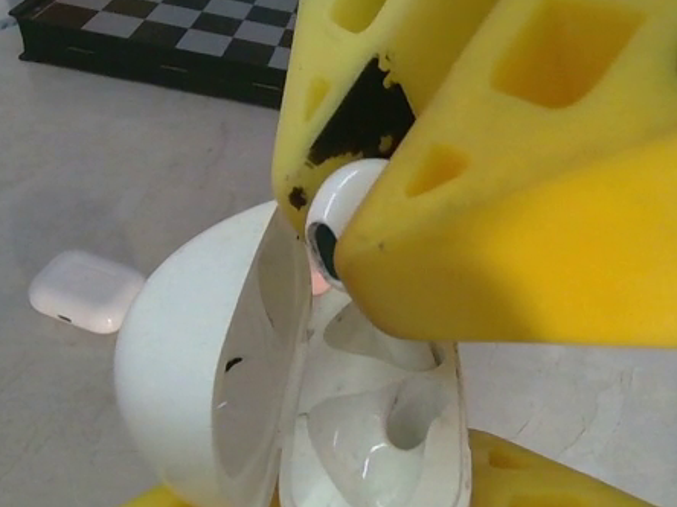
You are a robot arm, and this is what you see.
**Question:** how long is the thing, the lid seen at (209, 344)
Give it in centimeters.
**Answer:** 3.2

